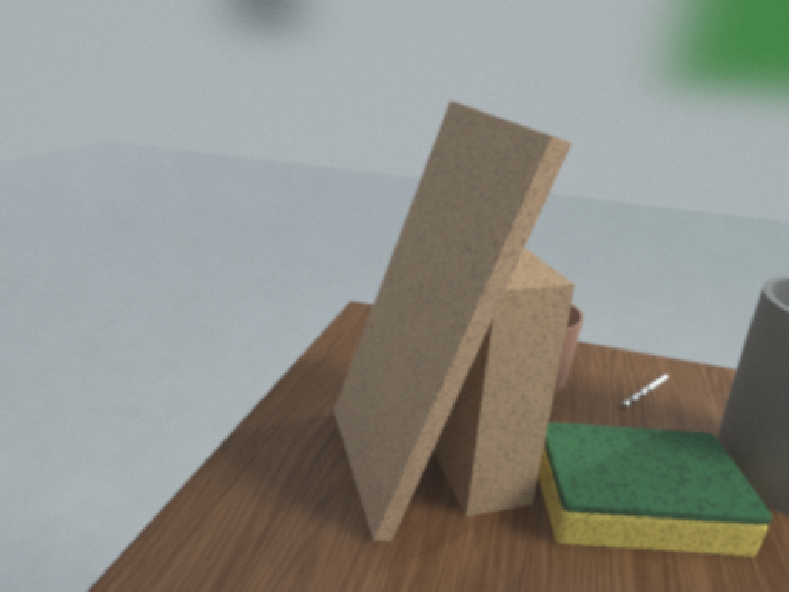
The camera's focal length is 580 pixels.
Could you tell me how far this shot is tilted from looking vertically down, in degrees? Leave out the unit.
65
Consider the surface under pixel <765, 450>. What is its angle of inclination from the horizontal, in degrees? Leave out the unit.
87
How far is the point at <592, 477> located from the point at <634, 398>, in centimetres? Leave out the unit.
12.8
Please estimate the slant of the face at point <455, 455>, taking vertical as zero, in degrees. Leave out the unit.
0
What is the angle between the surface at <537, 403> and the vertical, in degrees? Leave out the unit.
0
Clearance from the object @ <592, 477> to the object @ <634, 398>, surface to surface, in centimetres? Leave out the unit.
5.6
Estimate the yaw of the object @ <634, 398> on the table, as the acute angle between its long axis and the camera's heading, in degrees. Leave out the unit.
48
